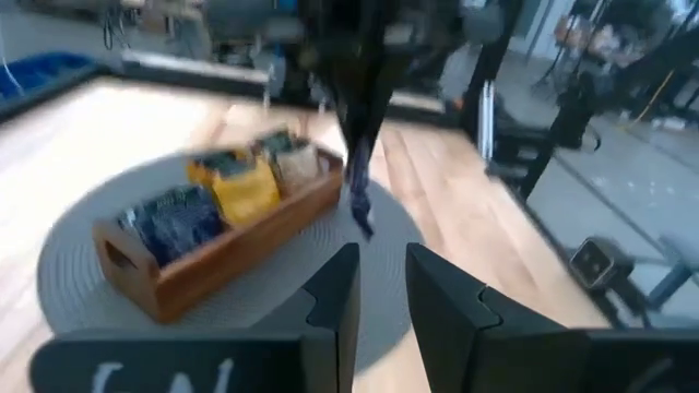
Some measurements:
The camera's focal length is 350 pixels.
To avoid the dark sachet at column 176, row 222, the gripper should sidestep right.
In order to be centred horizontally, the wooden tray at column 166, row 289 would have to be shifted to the right.
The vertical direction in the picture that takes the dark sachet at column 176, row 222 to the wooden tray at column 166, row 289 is down.
